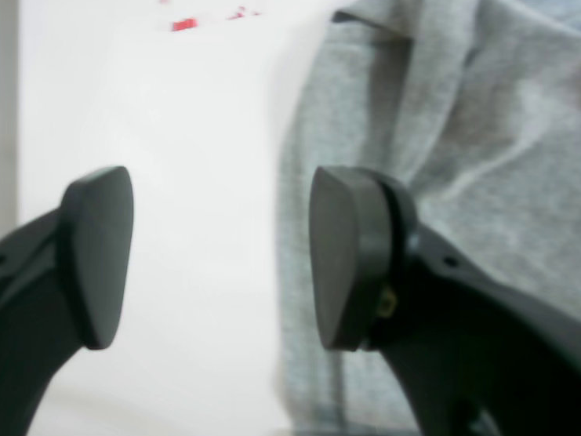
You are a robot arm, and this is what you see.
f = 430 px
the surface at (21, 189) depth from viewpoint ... 340 mm
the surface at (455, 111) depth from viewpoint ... 245 mm
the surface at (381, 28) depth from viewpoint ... 260 mm
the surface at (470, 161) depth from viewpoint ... 241 mm
